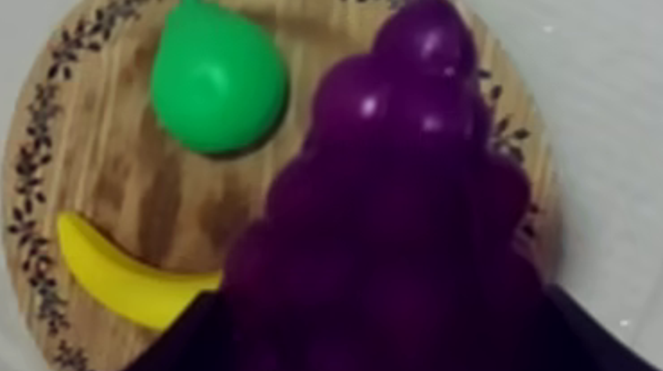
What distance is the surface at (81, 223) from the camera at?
15.6 in
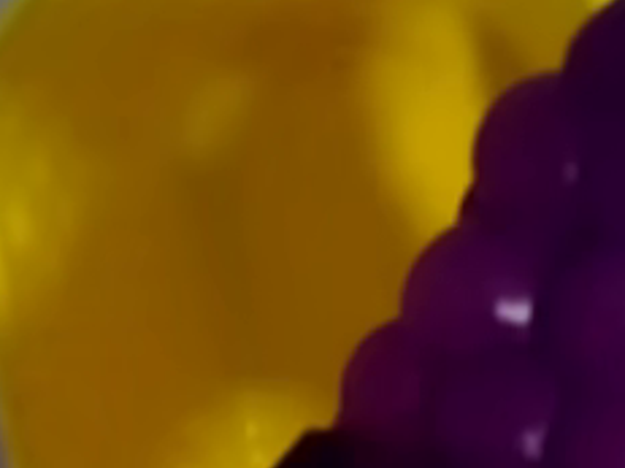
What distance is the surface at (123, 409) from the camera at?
12.7 in
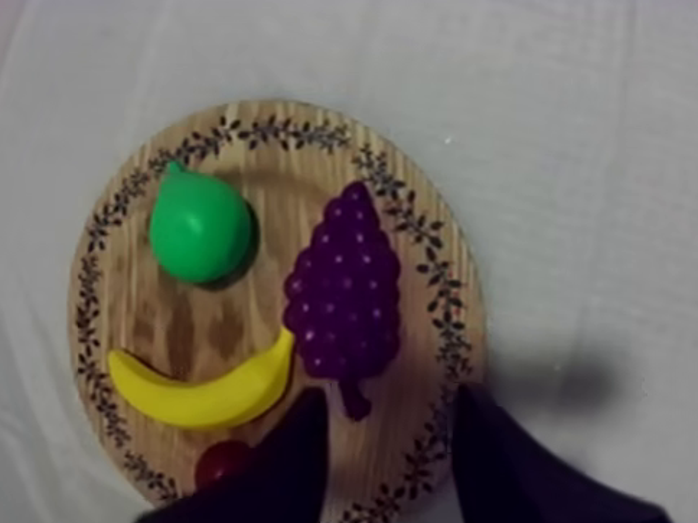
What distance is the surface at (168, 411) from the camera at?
14.4 in
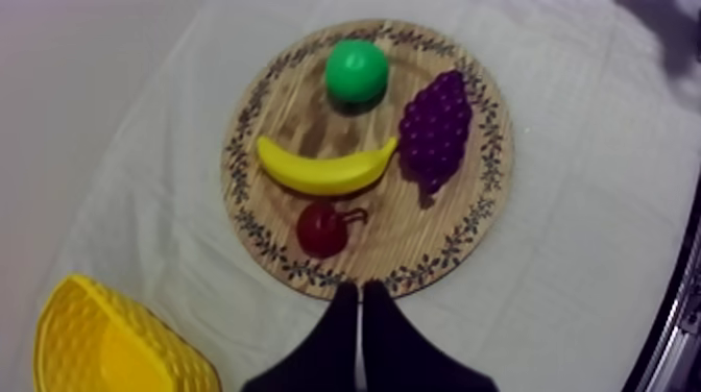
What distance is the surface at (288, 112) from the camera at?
18.8 in
